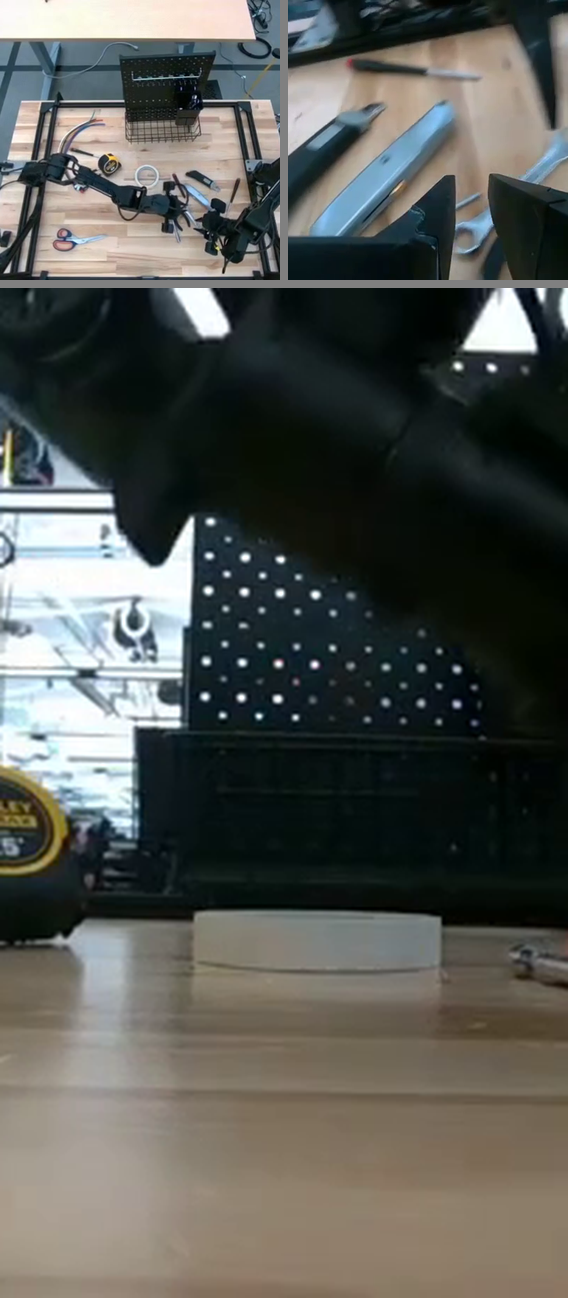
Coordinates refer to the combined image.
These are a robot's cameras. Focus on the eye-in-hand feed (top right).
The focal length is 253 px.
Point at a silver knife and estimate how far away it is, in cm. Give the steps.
Pixel: (385, 175)
Opposite edges: (372, 161), (399, 187)
Size in pixels = sqrt((399 - 372)^2 + (187 - 161)^2) = 37 px
Real size: about 2.9 cm
Depth = focal length * real size / size in pixels = 253 * 2.9 / 37 = 19.8 cm
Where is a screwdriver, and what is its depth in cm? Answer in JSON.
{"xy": [408, 71], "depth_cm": 28.8}
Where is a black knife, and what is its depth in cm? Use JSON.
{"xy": [304, 164], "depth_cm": 19.7}
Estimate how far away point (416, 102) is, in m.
0.256
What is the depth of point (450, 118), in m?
0.209
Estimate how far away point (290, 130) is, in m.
0.261
